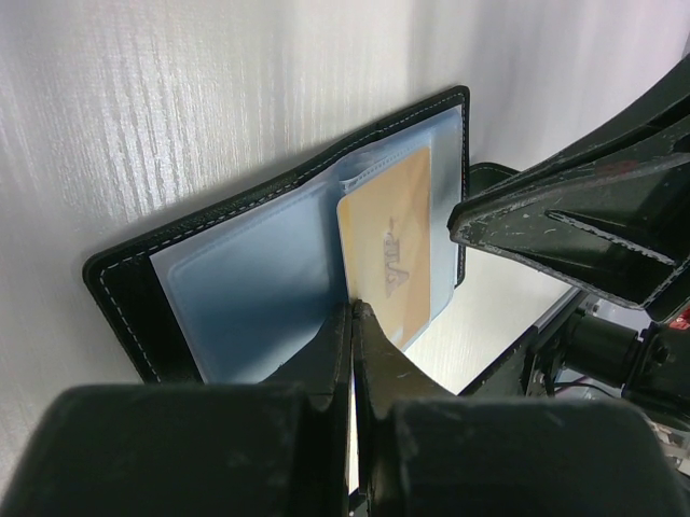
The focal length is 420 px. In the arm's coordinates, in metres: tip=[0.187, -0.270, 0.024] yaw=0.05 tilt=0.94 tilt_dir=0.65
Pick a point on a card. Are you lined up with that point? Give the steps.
Card: at (388, 253)
Spot straight below the gripper: (323, 299)
Gap right in the image ≈ 0.023 m
Gap up in the image ≈ 0.016 m
Image right, in the arm's axes = (cos(yaw), sin(yaw)) = (cos(0.05), sin(0.05)) = (0.999, 0.050)
Image up, in the arm's axes = (-sin(yaw), cos(yaw)) = (-0.050, 0.999)
Move = gap right · image right + gap up · image up = 0.023 · (0.999, 0.050) + 0.016 · (-0.050, 0.999) = (0.022, 0.017) m
New position = tip + move = (0.187, -0.270) + (0.022, 0.017) = (0.209, -0.253) m
Distance to move = √(0.022² + 0.017²) = 0.028 m
Lined up (within 0.02 m)? 0.028 ≥ 0.02, so no
